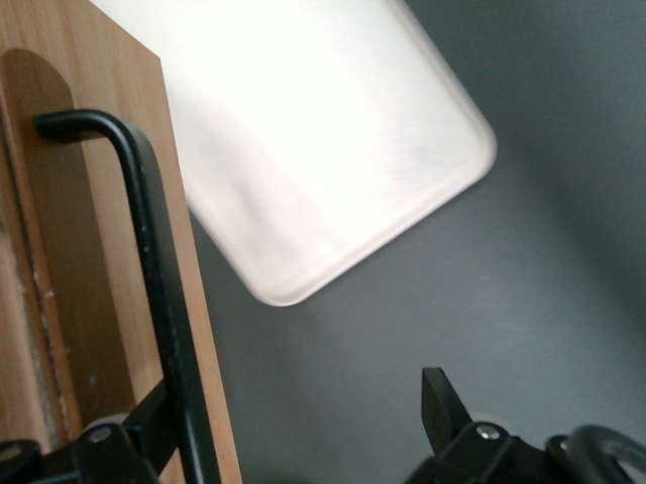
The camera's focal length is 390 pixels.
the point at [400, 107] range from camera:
14.3 inches
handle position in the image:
[152, 262]
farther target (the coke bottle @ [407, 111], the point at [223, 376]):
not in view
